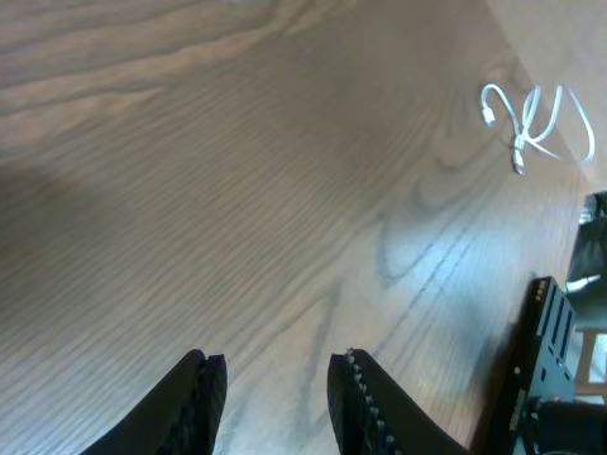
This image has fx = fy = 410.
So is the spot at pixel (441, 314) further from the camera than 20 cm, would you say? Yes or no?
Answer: yes
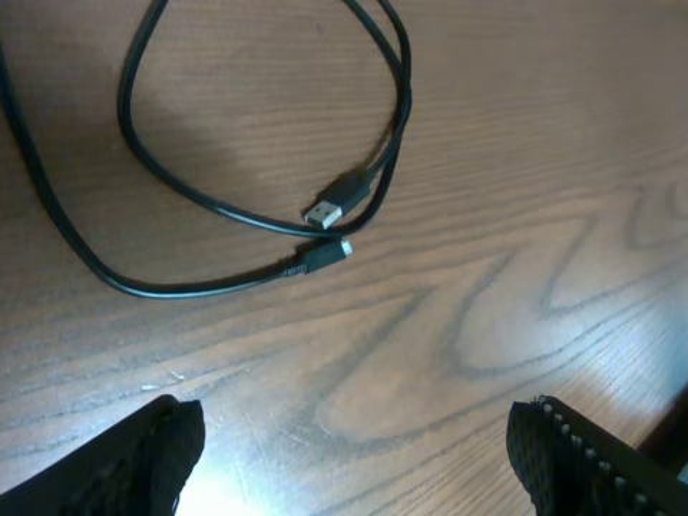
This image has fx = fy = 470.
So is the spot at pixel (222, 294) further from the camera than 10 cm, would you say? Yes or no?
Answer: yes
